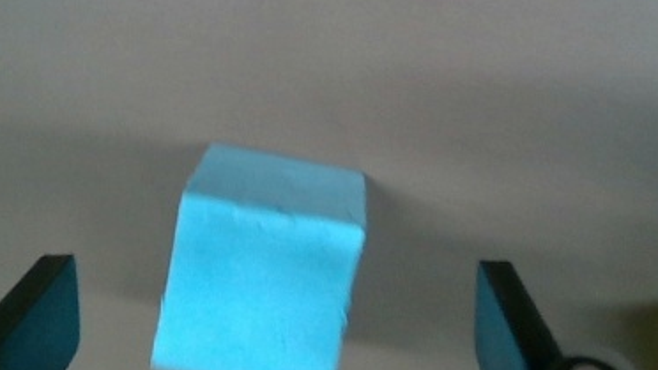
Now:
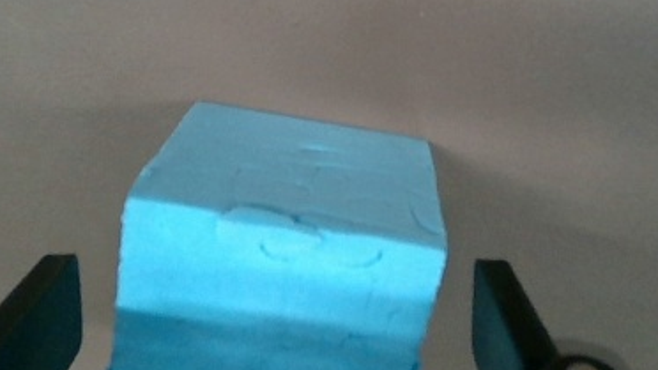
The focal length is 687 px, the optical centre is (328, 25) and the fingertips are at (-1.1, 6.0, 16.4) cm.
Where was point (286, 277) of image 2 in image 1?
[272, 245]
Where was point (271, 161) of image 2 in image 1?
[263, 180]
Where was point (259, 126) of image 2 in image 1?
[253, 159]
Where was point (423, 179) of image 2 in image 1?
[357, 193]
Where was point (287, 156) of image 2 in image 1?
[272, 177]
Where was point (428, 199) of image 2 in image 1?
[358, 204]
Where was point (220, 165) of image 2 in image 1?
[232, 179]
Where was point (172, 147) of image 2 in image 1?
[203, 168]
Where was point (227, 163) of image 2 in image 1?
[236, 178]
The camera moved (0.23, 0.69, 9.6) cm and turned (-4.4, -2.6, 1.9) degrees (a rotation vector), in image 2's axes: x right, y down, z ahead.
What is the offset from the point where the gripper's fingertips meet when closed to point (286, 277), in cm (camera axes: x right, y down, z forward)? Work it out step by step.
In image 1: (272, 245)
Lens distortion: small
Corrected for the turn = (272, 245) rotated by (4.4, 2.6, -1.9) degrees = (310, 189)
Shift in y = 189 - 277 = -88 px
Pixels from centre = 189 - 25 = 164 px
Depth = (focal length * move down - pixels from centre * move ahead) / shift = (687 * 0.69 - 164 * 9.6) / (-88) = (474.03 - 1574.4) / (-88) = -1100.37 / (-88) = 12.5 cm
Right of the camera = (x - centre x) * depth / focal length = (286 - 328) * 12.5 / 687 = -0.8 cm
Down from the camera = (y - centre y) * depth / focal length = (277 - 25) * 12.5 / 687 = 4.6 cm
From the fingertips = (right, down, depth) - fingertips = (-0.8, 4.6, 12.5) - (-1.1, 6.0, 16.4) = (0.3, -1.4, -3.9) cm
Between the fingers? no
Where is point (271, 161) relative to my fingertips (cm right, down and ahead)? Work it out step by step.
In image 1: (263, 180)
Lens distortion: small
Corrected for the turn = (263, 180) rotated by (4.4, 2.6, -1.9) degrees = (299, 127)
Shift in y = 127 - 161 = -34 px
Pixels from centre = 127 - 25 = 102 px
Depth = (focal length * move down - pixels from centre * move ahead) / shift = (687 * 0.69 - 102 * 9.6) / (-34) = (474.03 - 979.2) / (-34) = -505.17 / (-34) = 14.9 cm
Right of the camera = (x - centre x) * depth / focal length = (271 - 328) * 14.9 / 687 = -1.2 cm
Down from the camera = (y - centre y) * depth / focal length = (161 - 25) * 14.9 / 687 = 2.9 cm
From the fingertips = (right, down, depth) - fingertips = (-1.2, 2.9, 14.9) - (-1.1, 6.0, 16.4) = (-0.1, -3.1, -1.5) cm
Between the fingers? no
